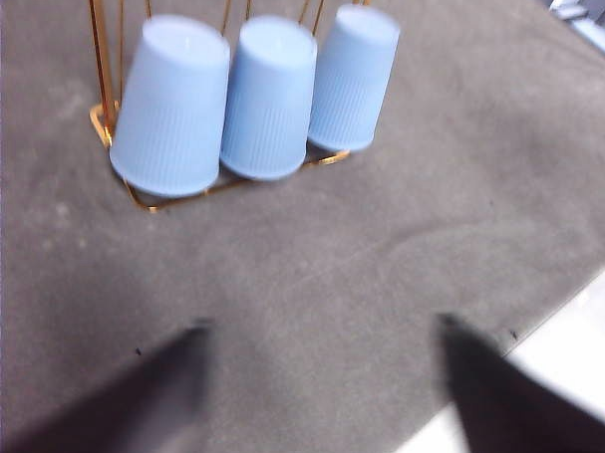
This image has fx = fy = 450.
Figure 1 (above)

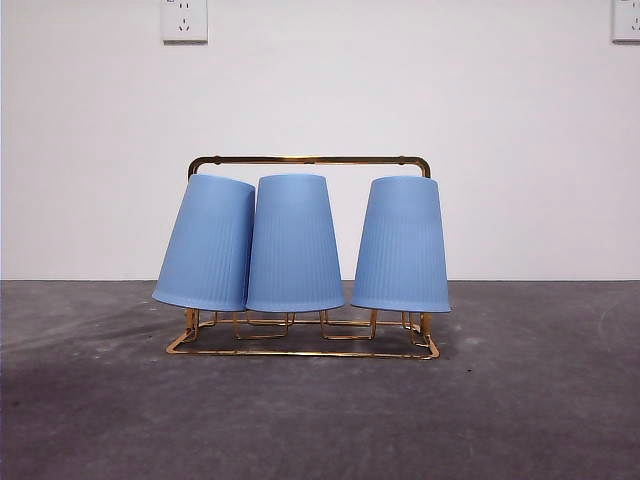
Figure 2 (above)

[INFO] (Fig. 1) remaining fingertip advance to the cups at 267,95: 0.237 m.
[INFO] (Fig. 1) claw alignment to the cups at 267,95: 0.044 m left, 0.041 m up.
